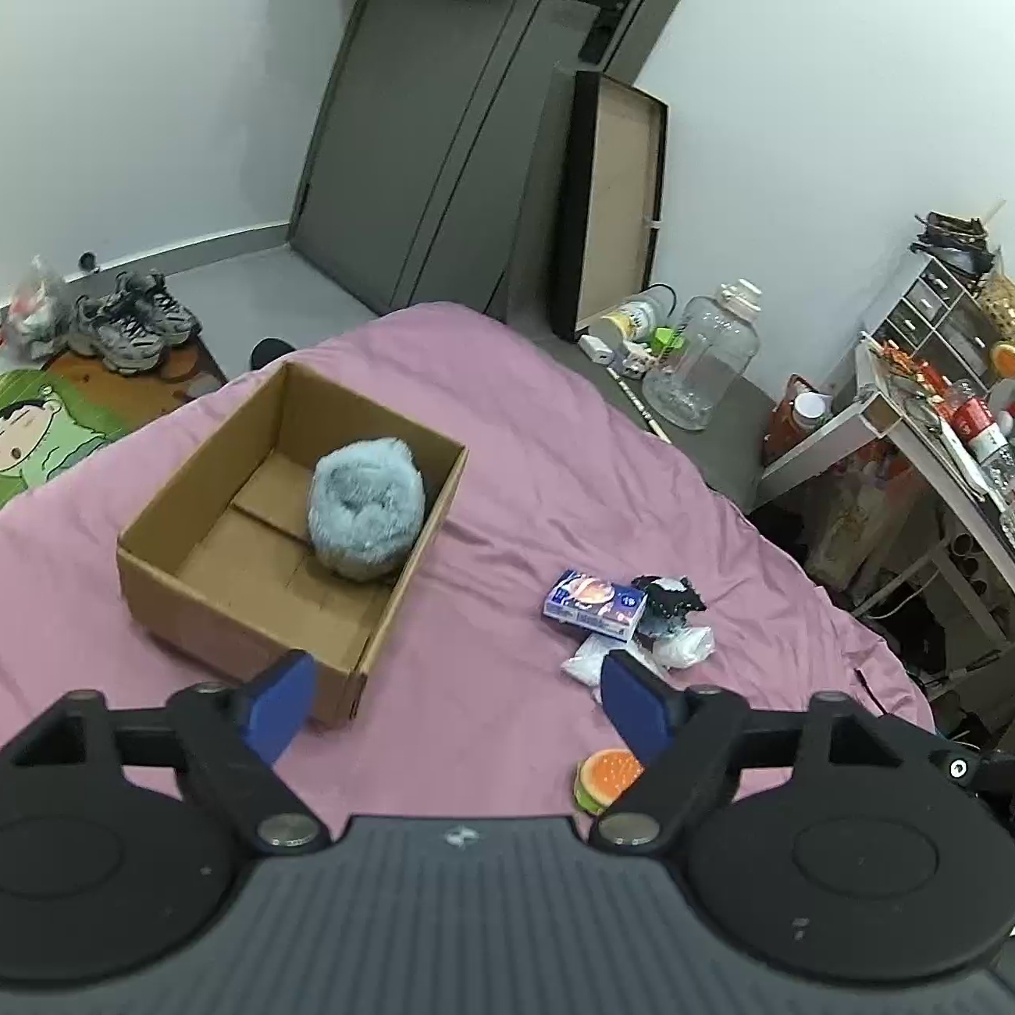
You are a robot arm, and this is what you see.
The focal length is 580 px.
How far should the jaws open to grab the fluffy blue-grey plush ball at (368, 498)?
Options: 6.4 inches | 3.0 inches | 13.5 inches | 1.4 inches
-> 3.0 inches
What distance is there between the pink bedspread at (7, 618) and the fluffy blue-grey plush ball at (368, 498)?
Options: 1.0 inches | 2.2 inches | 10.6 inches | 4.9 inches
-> 10.6 inches
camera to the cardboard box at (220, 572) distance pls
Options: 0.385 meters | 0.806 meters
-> 0.385 meters
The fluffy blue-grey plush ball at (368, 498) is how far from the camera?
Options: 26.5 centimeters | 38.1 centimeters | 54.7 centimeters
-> 38.1 centimeters
